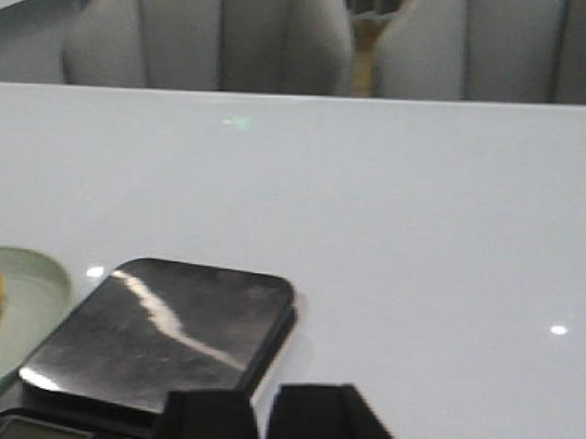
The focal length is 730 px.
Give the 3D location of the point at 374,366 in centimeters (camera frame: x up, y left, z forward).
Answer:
(-9.3, -5.1, 46.8)

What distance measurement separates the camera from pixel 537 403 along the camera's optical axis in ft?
1.42

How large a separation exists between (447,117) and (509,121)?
6.4cm

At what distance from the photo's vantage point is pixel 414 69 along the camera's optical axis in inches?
43.36

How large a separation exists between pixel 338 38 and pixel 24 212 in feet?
1.89

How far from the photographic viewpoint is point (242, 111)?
0.89m

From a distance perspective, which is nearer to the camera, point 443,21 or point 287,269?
point 287,269

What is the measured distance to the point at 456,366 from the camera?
465 millimetres

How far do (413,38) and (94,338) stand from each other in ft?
2.57

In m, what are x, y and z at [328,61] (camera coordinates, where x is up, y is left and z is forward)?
(0.233, -0.051, 1.105)

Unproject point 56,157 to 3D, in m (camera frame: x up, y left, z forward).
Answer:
(0.069, 0.263, 0.806)

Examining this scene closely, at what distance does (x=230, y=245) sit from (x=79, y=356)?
20.4 cm

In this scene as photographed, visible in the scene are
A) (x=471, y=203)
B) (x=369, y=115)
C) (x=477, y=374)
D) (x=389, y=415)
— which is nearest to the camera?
(x=389, y=415)

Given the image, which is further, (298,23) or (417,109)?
(298,23)

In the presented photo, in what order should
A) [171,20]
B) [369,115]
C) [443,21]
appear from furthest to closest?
[171,20]
[443,21]
[369,115]

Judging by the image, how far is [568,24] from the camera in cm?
109.3

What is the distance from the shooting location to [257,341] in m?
0.43

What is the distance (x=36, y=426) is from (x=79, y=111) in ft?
1.98

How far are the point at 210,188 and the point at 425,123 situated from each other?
26.0 centimetres

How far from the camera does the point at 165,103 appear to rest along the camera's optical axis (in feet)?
3.08

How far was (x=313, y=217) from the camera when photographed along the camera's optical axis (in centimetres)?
64.7

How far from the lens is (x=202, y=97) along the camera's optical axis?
94.6cm

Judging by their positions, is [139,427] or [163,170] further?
[163,170]
